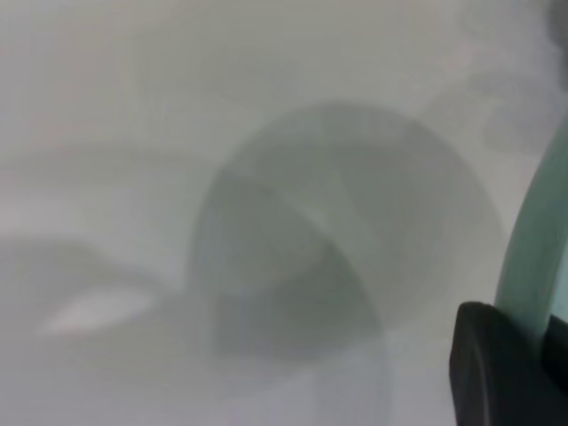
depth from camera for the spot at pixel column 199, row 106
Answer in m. approximately 0.250 m
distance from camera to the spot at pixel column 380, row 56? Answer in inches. approximately 12.1 in
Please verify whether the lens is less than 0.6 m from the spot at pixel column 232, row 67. yes
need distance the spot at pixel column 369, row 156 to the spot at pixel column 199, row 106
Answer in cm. approximately 9.8 cm
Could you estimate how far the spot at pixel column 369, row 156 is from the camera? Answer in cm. approximately 29.5 cm
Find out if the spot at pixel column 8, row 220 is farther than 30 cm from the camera no
